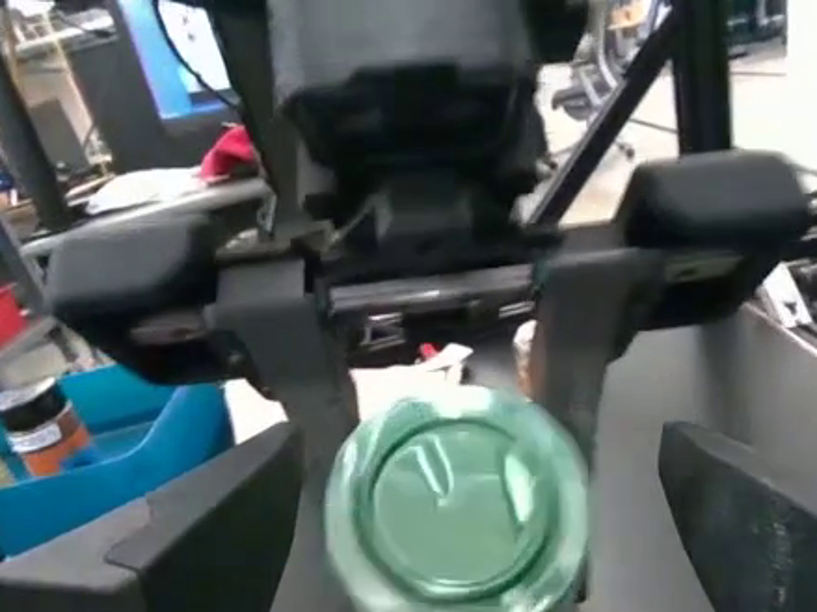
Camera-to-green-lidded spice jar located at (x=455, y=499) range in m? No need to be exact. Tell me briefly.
Depth: 0.10 metres.
